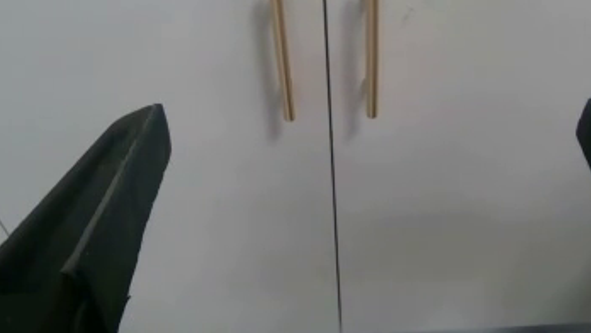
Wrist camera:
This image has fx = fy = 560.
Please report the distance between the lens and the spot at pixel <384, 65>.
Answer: Approximately 521mm
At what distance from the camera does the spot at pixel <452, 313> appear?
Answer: Approximately 837mm
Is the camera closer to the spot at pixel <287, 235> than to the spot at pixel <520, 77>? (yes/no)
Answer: No
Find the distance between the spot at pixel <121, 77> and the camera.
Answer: Approximately 522mm
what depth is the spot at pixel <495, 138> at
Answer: Approximately 591mm
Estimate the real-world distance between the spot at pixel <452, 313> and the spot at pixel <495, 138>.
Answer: Approximately 354mm
